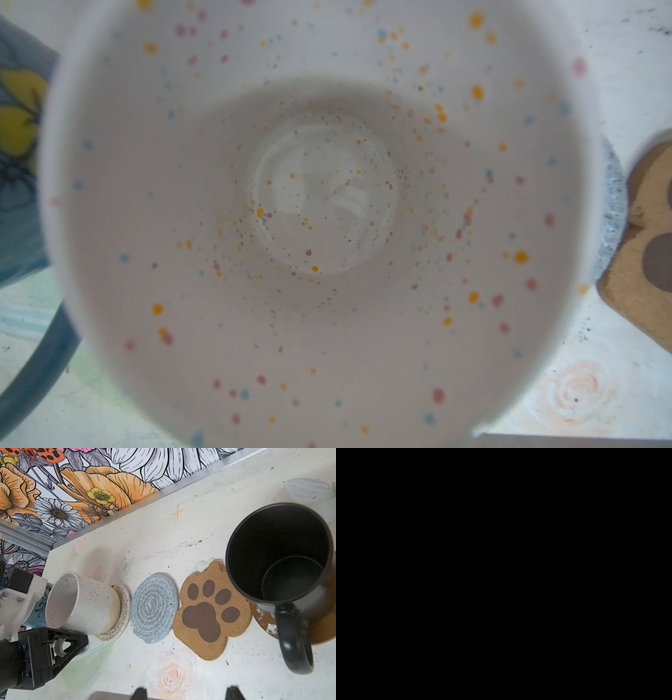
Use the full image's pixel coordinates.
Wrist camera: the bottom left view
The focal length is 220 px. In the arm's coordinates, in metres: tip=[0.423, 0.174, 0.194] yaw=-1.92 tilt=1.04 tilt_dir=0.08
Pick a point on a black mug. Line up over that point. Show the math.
Black mug: at (282, 555)
Spot straight below the gripper: (283, 689)
Gap right in the image ≈ 0.028 m
Gap up in the image ≈ 0.127 m
Image right, in the arm's axes = (cos(yaw), sin(yaw)) = (cos(-1.92), sin(-1.92)) = (-0.342, -0.940)
Image up, in the arm's axes = (-sin(yaw), cos(yaw)) = (0.940, -0.342)
Move = gap right * image right + gap up * image up = 0.028 * (-0.342, -0.940) + 0.127 * (0.940, -0.342) = (0.110, -0.070) m
New position = tip + move = (0.423, 0.174) + (0.110, -0.070) = (0.533, 0.104) m
Distance to move = sqrt(0.110^2 + (-0.070)^2) = 0.130 m
Lined up to begin with (within 0.02 m)? 0.130 >= 0.02, so no
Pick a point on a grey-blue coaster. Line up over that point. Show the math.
Grey-blue coaster: at (154, 608)
Spot straight below the gripper: (283, 689)
Gap right in the image ≈ -0.182 m
Gap up in the image ≈ 0.110 m
Image right, in the arm's axes = (cos(yaw), sin(yaw)) = (cos(-1.92), sin(-1.92)) = (-0.342, -0.940)
Image up, in the arm's axes = (-sin(yaw), cos(yaw)) = (0.940, -0.342)
Move = gap right * image right + gap up * image up = -0.182 * (-0.342, -0.940) + 0.110 * (0.940, -0.342) = (0.166, 0.133) m
New position = tip + move = (0.423, 0.174) + (0.166, 0.133) = (0.589, 0.307) m
Distance to move = sqrt(0.166^2 + 0.133^2) = 0.213 m
Lined up to begin with (within 0.02 m)? 0.213 >= 0.02, so no
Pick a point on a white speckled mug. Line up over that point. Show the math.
White speckled mug: at (84, 603)
Spot straight below the gripper: (283, 689)
Gap right in the image ≈ -0.254 m
Gap up in the image ≈ 0.111 m
Image right, in the arm's axes = (cos(yaw), sin(yaw)) = (cos(-1.92), sin(-1.92)) = (-0.342, -0.940)
Image up, in the arm's axes = (-sin(yaw), cos(yaw)) = (0.940, -0.342)
Move = gap right * image right + gap up * image up = -0.254 * (-0.342, -0.940) + 0.111 * (0.940, -0.342) = (0.191, 0.201) m
New position = tip + move = (0.423, 0.174) + (0.191, 0.201) = (0.614, 0.375) m
Distance to move = sqrt(0.191^2 + 0.201^2) = 0.277 m
Lined up to begin with (within 0.02 m)? 0.277 >= 0.02, so no
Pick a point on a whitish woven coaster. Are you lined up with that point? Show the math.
Whitish woven coaster: at (123, 614)
Spot straight below the gripper: (283, 689)
Gap right in the image ≈ -0.257 m
Gap up in the image ≈ 0.112 m
Image right, in the arm's axes = (cos(yaw), sin(yaw)) = (cos(-1.92), sin(-1.92)) = (-0.342, -0.940)
Image up, in the arm's axes = (-sin(yaw), cos(yaw)) = (0.940, -0.342)
Move = gap right * image right + gap up * image up = -0.257 * (-0.342, -0.940) + 0.112 * (0.940, -0.342) = (0.193, 0.203) m
New position = tip + move = (0.423, 0.174) + (0.193, 0.203) = (0.616, 0.377) m
Distance to move = sqrt(0.193^2 + 0.203^2) = 0.280 m
Lined up (within 0.02 m)? 0.280 >= 0.02, so no
